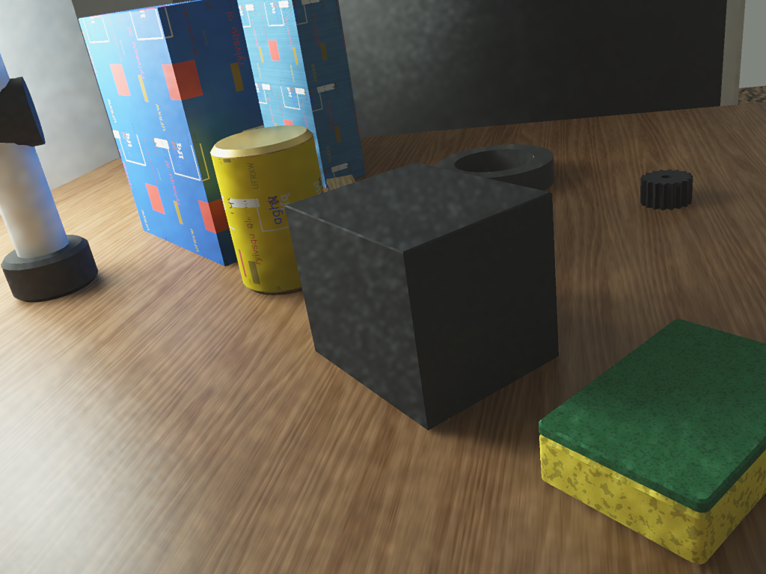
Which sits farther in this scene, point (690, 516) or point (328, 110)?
point (328, 110)

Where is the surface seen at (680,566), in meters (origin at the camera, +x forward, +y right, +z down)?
(0.246, 0.106, 0.100)

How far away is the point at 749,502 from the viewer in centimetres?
25.9

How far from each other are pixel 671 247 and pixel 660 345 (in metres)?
0.192

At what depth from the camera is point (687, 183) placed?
21.38 inches

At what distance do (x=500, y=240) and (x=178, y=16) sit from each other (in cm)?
32.0

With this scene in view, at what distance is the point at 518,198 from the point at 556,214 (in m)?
0.251

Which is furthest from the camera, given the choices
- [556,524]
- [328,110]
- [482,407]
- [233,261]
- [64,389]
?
[328,110]

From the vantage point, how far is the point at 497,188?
1.170 feet

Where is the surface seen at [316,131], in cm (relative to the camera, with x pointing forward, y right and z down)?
(71.9, -6.9, -16.2)

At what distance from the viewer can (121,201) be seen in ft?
2.682

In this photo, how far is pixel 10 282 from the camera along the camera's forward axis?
0.560m

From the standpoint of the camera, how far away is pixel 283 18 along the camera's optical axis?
2.267 feet

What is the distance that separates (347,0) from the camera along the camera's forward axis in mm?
1176

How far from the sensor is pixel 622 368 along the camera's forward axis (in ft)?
1.010

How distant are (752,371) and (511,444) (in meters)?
0.108

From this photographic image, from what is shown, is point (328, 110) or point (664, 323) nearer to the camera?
point (664, 323)

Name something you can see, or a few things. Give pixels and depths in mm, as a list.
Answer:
- box (429,285): 311 mm
- gear (666,189): 546 mm
